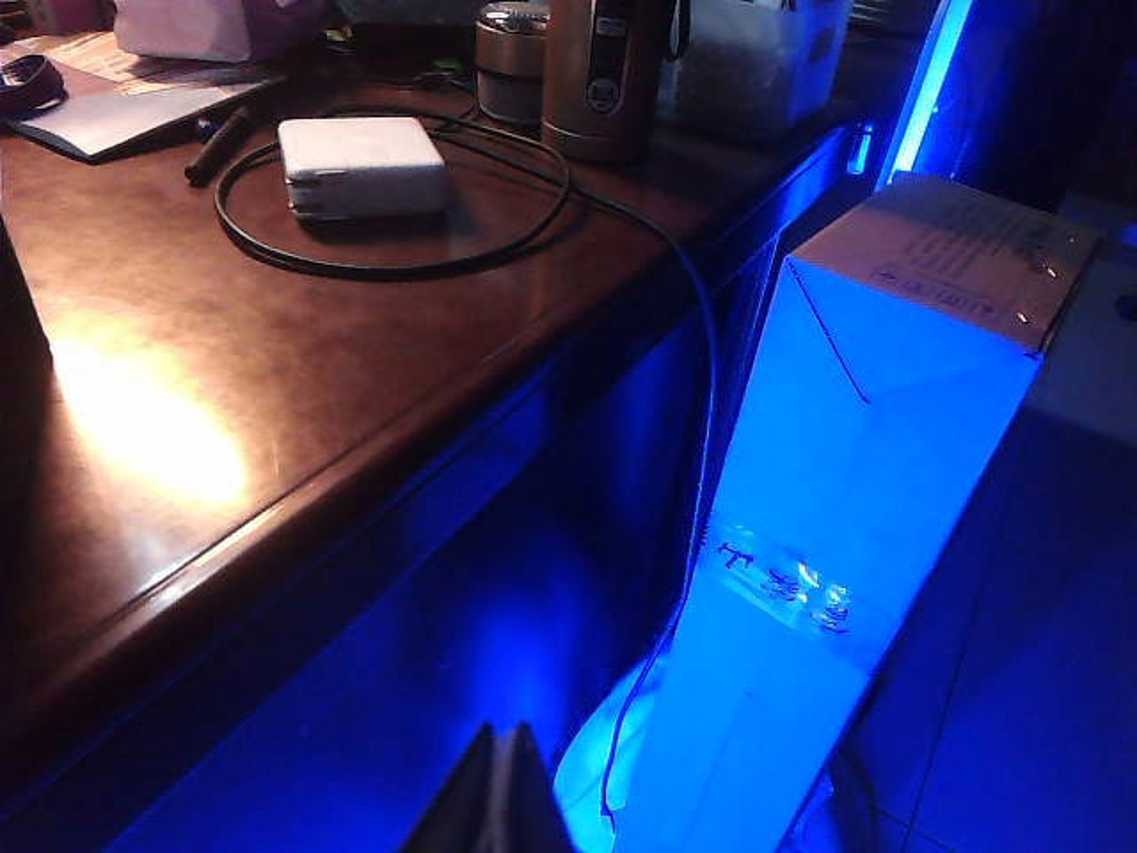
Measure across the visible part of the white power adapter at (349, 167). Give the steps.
Actual size ~ 7.7 cm
Opposite edges: (284, 170), (442, 164)
Apparent size = sqrt((442 - 284)**2 + (170 - 164)**2) = 158 px
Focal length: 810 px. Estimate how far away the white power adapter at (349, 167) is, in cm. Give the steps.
Distance = focal length * actual size / apparent size = 810 * 7.7 / 158 = 39.5 cm
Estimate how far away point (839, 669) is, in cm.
46.3
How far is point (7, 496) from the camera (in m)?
0.250
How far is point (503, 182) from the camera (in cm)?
47.8
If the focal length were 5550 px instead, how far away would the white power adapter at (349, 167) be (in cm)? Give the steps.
Distance = focal length * actual size / apparent size = 5550 * 7.7 / 158 = 270.5 cm
